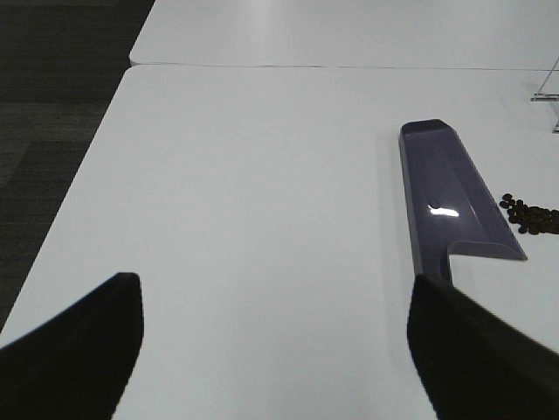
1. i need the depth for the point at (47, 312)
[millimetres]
382
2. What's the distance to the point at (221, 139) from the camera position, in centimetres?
54
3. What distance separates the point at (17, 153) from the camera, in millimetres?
1498
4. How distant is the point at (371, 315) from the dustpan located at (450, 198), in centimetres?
16
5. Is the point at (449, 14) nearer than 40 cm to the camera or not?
nope
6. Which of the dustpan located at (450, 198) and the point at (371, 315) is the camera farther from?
dustpan located at (450, 198)
